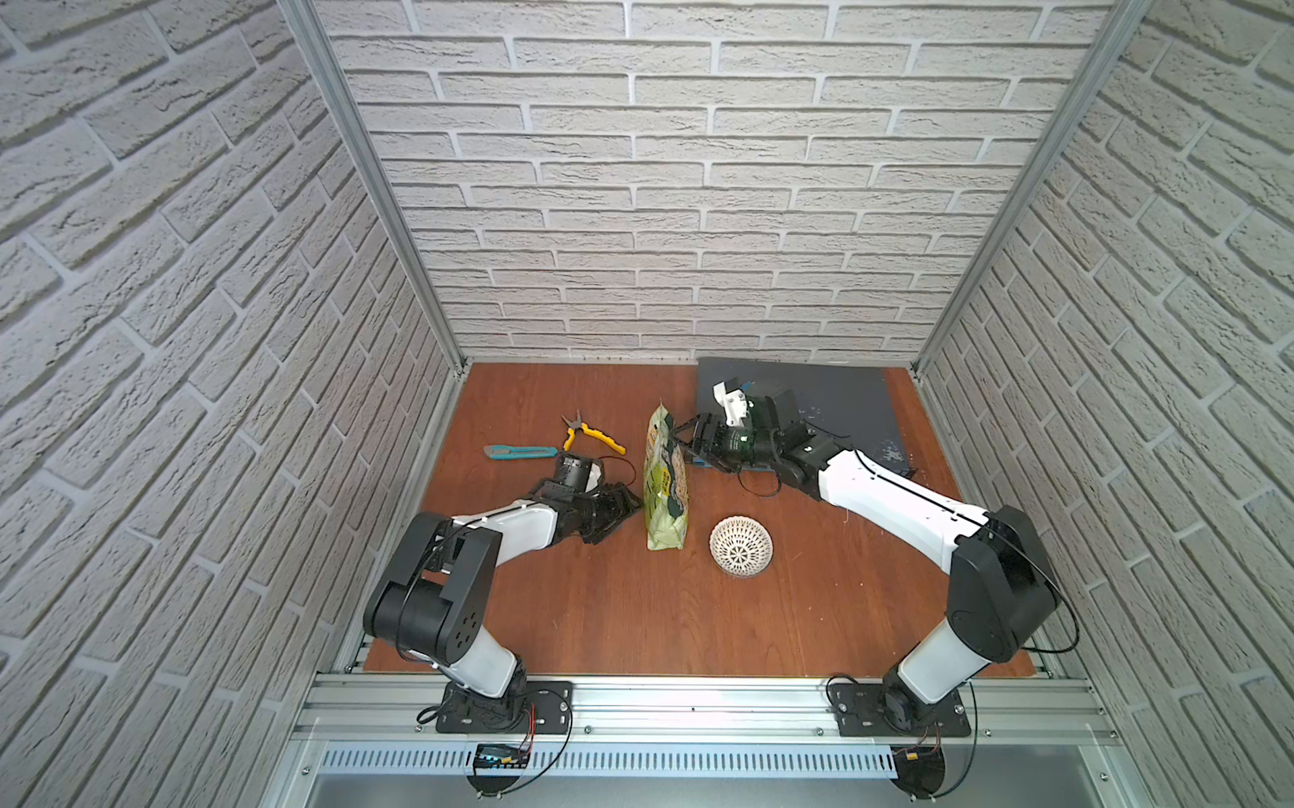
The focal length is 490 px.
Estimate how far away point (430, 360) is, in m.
1.15
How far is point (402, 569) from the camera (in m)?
0.48
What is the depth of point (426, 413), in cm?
113.4
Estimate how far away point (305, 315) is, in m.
0.74
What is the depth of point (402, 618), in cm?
43.7
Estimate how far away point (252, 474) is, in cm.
64.8
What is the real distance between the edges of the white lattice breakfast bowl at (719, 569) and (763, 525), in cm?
11.3
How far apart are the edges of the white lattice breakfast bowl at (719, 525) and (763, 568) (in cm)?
10.9
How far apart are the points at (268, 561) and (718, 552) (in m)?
0.69
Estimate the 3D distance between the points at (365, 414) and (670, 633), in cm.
67.3
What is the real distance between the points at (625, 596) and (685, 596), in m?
0.11
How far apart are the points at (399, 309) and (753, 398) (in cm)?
77.6
